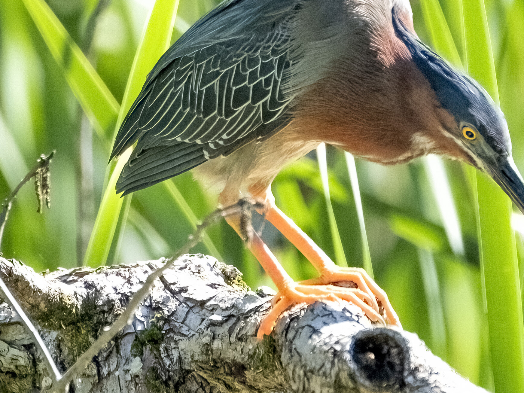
Now determine: the sunlit grass blade located at x=138, y=74 or the thin twig located at x=85, y=123, which is farther from the camera?
The thin twig.
What depth does the camera see the bird at? Round it.
44 centimeters.
What's the distance to the spot at x=182, y=327 from the camera position? Round it.
40 centimeters.
If I'm looking through this camera, how far away is the spot at x=391, y=31? Round it.
44 centimeters.
Camera-to-spot at x=492, y=239 range? Round it.
41 centimeters.
What is the depth value of the spot at x=175, y=305? Round it.
41 centimeters.
